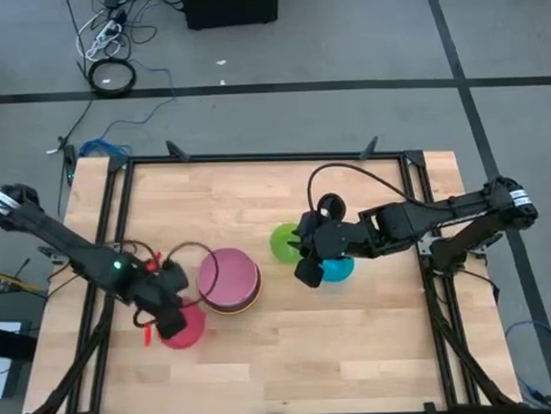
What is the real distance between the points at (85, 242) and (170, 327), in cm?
24.8
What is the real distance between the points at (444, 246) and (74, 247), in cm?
80.8
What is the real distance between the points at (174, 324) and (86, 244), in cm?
24.4
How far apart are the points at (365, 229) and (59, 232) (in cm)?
53.9
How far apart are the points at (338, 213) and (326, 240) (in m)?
0.164
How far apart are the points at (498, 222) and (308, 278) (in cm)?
38.0
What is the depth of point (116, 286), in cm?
67.0
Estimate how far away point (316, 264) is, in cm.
72.5
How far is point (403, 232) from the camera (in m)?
0.611
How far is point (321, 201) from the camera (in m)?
0.770
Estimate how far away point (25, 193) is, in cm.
69.1
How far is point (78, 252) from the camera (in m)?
0.668
